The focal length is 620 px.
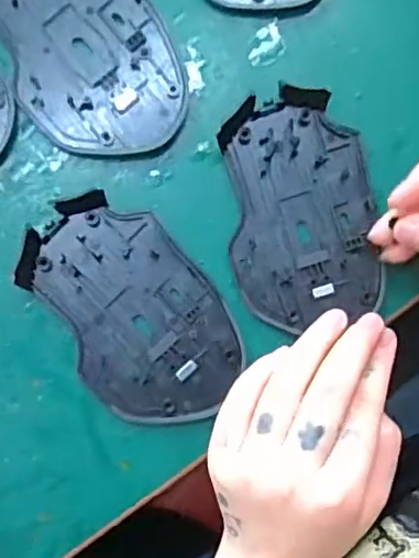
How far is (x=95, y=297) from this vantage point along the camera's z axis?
0.989ft

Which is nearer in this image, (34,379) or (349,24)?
(34,379)

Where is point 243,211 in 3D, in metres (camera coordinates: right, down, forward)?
(0.017, -0.030, 0.310)

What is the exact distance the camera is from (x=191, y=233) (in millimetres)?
307

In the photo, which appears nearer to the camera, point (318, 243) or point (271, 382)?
point (271, 382)

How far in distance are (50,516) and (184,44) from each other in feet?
0.77

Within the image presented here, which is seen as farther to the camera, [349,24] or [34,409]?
[349,24]

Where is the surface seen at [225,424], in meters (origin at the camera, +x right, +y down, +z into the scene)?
(0.008, 0.068, 0.282)

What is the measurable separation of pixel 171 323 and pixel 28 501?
11.2cm

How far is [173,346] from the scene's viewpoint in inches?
11.76

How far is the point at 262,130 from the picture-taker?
31.4 cm

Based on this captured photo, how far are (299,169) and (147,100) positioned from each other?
0.08 meters

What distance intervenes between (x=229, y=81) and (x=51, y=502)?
0.22m

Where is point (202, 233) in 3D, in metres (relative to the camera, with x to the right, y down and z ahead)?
(-0.003, -0.020, 0.307)

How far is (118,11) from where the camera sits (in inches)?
12.48

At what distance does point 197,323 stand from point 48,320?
0.230ft

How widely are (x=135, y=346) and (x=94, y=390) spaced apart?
3.0cm

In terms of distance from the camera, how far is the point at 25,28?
313 mm

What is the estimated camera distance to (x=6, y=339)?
0.978ft

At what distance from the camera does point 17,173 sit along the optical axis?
1.012 feet

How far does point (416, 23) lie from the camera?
13.08 inches
